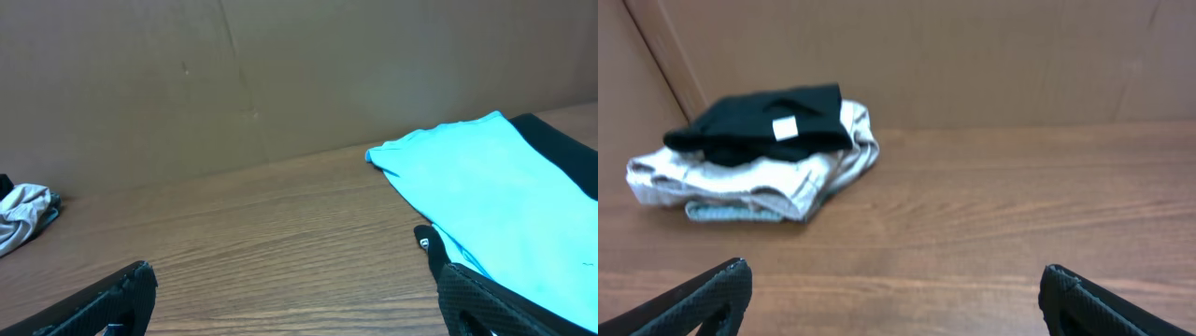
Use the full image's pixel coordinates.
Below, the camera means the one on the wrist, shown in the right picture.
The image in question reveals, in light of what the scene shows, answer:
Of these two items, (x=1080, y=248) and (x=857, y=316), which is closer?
(x=857, y=316)

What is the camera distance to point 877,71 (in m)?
0.554

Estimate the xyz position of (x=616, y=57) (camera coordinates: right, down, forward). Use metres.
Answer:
(-0.500, -0.196, 0.534)

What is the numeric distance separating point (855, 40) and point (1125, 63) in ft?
1.541

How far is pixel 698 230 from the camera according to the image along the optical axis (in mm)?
382

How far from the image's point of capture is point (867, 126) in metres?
0.496

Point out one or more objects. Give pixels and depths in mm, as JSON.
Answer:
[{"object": "beige trousers", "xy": [758, 178], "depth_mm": 339}, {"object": "black T-shirt", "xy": [766, 118], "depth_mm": 372}, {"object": "brown wall", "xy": [972, 56], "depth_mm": 527}]

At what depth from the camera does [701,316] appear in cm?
7.3

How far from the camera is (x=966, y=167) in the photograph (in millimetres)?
476

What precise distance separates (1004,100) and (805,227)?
422 mm

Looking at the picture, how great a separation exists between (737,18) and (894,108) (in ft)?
1.021

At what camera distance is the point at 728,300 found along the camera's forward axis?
0.083 meters

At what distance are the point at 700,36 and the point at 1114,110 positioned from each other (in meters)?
0.774

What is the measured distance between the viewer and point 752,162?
35.6 centimetres

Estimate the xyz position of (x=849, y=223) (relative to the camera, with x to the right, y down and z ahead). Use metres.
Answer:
(-0.061, 0.068, 0.377)

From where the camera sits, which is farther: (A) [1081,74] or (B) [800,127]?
(A) [1081,74]

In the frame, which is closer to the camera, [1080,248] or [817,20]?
[1080,248]

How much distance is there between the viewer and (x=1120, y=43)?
0.501 metres
